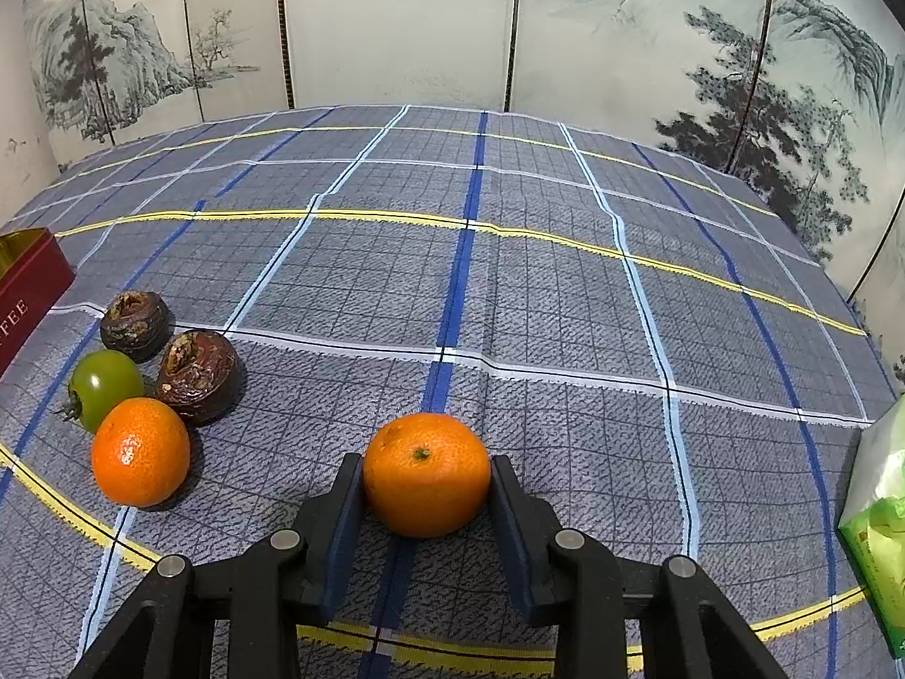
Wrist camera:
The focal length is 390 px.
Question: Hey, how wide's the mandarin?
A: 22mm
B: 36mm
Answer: B: 36mm

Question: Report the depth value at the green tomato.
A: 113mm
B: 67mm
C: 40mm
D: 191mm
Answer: A: 113mm

